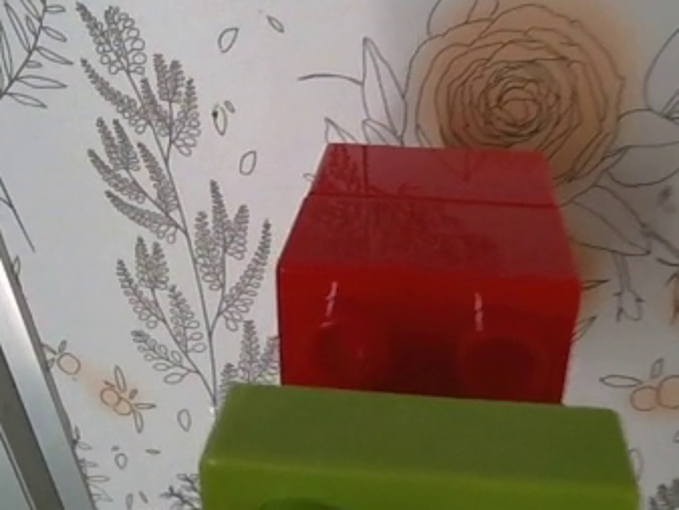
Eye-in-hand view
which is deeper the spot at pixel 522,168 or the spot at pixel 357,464 Farther: the spot at pixel 522,168
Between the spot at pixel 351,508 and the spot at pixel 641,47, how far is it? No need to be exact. That's roughly 4 in.
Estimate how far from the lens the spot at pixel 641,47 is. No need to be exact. Looks like 5 in.
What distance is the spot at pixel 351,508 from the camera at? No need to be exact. Depth: 3 in.
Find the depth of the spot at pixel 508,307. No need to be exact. I'd estimate 4 in.
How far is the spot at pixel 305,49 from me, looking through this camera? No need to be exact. Roughly 6 in from the viewpoint.
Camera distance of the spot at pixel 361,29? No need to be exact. 6 in.
